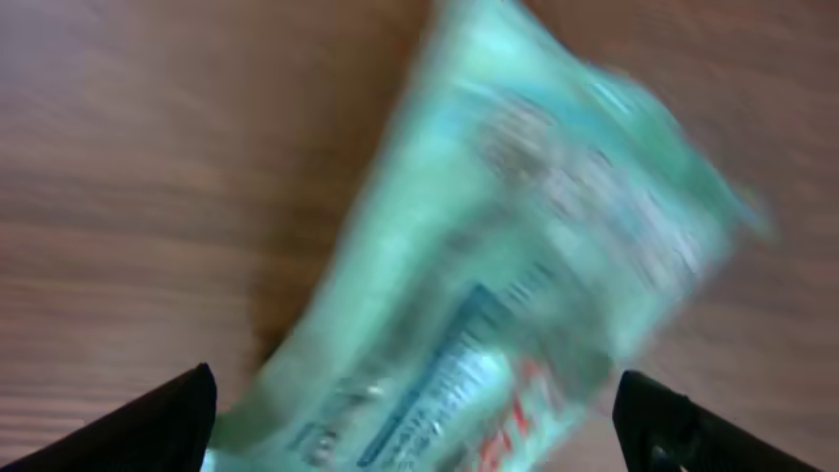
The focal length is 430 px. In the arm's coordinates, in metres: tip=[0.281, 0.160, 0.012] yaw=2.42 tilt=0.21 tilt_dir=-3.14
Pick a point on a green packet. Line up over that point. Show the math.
Green packet: at (546, 220)
Going straight down, the gripper lands at: (411, 376)
Error right in the image ≈ 0.032 m
Error up in the image ≈ 0.035 m
Image right, in the arm's axes = (cos(yaw), sin(yaw)) = (cos(2.42), sin(2.42)) = (-0.751, 0.661)
Image up, in the arm's axes = (-sin(yaw), cos(yaw)) = (-0.661, -0.751)
Move = error right × image right + error up × image up = 0.032 × (-0.751, 0.661) + 0.035 × (-0.661, -0.751) = (-0.047, -0.005) m
Target = tip + move = (0.281, 0.160) + (-0.047, -0.005) = (0.234, 0.155) m
Distance to move = √((-0.047)² + (-0.005)²) = 0.047 m
Lined up already (within 0.02 m)? 0.047 ≥ 0.02, so no
